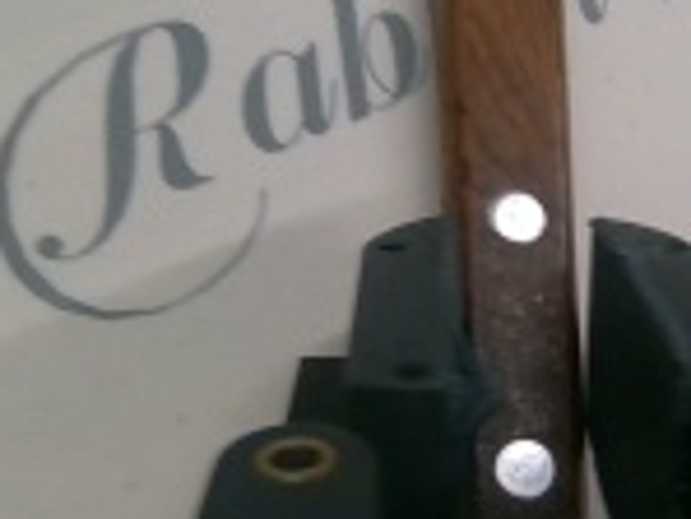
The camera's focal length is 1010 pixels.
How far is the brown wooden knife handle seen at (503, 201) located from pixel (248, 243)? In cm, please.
The segment joining the brown wooden knife handle seen at (503, 201) and pixel (248, 243) has a length of 3.2 cm.
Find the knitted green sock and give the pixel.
I don't see a knitted green sock.
